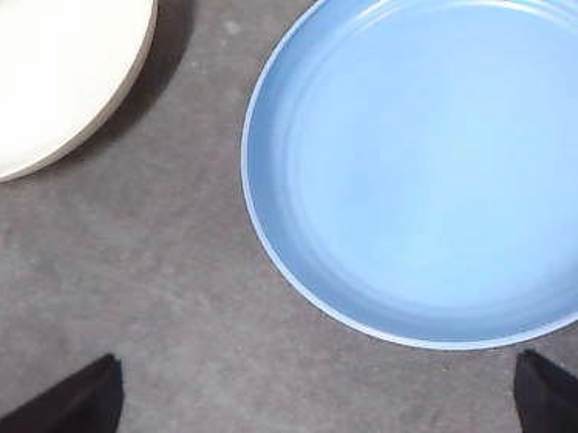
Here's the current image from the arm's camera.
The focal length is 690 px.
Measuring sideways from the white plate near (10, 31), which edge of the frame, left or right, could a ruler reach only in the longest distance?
right
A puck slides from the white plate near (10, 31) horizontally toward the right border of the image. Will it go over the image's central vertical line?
yes
